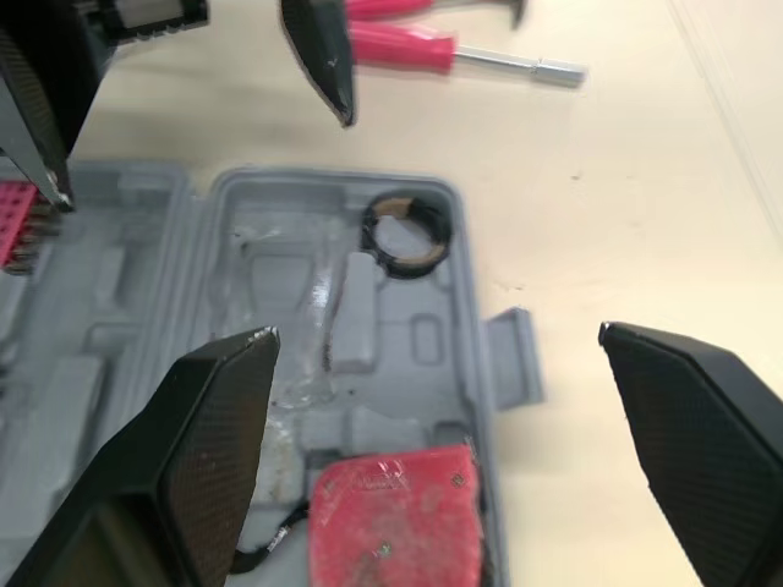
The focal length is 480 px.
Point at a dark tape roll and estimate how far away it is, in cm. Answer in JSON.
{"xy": [425, 208], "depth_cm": 23.3}
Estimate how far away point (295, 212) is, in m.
0.231
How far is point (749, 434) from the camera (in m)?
0.060
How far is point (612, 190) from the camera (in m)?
0.267
